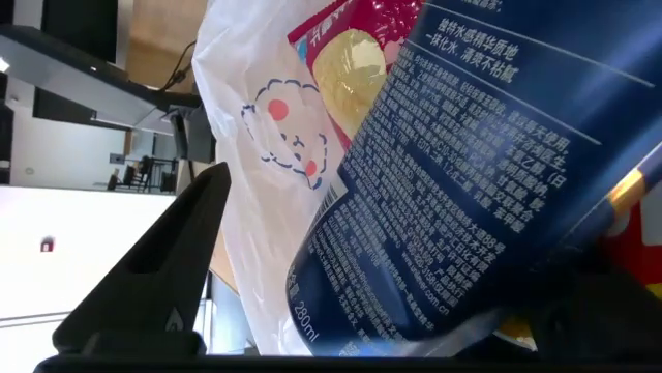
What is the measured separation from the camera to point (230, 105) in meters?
0.187

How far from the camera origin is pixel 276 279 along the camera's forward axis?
178mm

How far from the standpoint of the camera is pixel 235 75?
18.3 centimetres

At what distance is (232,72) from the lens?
183 millimetres

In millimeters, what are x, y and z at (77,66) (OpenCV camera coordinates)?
(-319, -151, 418)

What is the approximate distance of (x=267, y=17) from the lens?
0.168 meters

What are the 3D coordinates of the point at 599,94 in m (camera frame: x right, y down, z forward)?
(0.049, -0.017, 0.061)

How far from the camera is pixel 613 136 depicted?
6.1cm

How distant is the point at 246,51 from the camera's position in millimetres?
178

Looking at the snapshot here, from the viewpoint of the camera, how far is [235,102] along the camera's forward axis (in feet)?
0.615

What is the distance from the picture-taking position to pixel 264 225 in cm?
18.5
